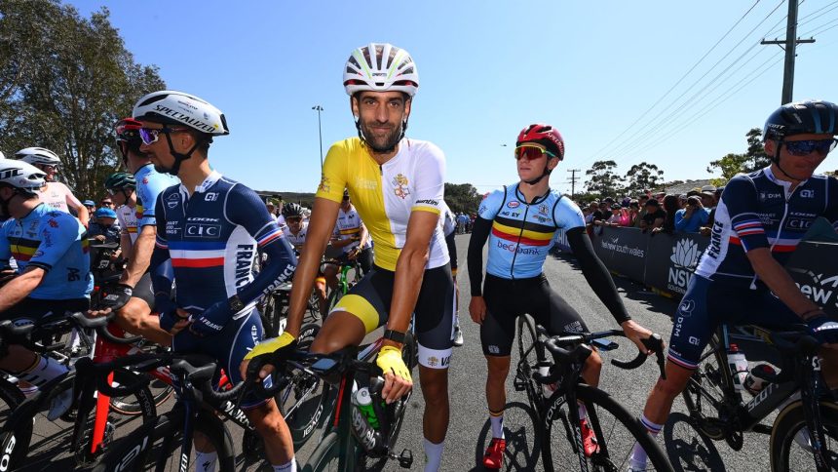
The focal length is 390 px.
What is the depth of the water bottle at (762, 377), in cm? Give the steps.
Edge pixels: (745, 389), (772, 365)
True size ≈ 26.1 cm
Size in pixels = sqrt((772 - 745)^2 + (389 - 365)^2) = 36 px
Distance = focal length * true size / size in pixels = 390 * 26.1 / 36 = 282.8 cm
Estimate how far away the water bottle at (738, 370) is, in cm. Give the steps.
Edge pixels: (732, 343), (743, 390)
True size ≈ 36.8 cm
Size in pixels = sqrt((743 - 732)^2 + (390 - 343)^2) = 48 px
Distance = focal length * true size / size in pixels = 390 * 36.8 / 48 = 299.0 cm
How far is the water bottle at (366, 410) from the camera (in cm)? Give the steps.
Edge pixels: (360, 387), (375, 429)
True size ≈ 18.5 cm
Size in pixels = sqrt((375 - 360)^2 + (429 - 387)^2) = 45 px
Distance = focal length * true size / size in pixels = 390 * 18.5 / 45 = 160.3 cm
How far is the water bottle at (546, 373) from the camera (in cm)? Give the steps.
Edge pixels: (542, 361), (549, 397)
True size ≈ 26.4 cm
Size in pixels = sqrt((549 - 542)^2 + (397 - 361)^2) = 37 px
Distance = focal length * true size / size in pixels = 390 * 26.4 / 37 = 278.3 cm
